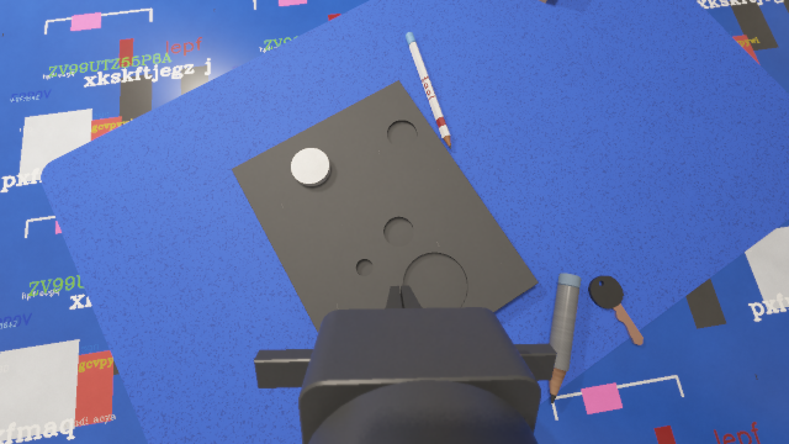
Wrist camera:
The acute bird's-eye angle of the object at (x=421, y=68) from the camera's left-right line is 73 degrees.
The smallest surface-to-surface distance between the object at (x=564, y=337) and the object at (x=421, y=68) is 13.0 cm.
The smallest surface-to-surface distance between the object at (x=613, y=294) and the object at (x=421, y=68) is 15.1 cm.
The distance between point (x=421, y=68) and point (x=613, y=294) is 24.1 cm.
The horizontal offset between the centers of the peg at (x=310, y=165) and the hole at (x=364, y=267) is 9.0 cm.
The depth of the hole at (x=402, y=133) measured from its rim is 0.3 cm.
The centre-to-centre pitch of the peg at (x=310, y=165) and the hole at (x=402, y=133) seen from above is 7.8 cm.
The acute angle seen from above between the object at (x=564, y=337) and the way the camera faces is 12 degrees.
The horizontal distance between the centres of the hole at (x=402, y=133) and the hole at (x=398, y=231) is 8.2 cm.
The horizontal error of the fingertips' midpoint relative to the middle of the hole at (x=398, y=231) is 4.5 cm.
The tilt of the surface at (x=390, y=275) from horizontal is 0 degrees.
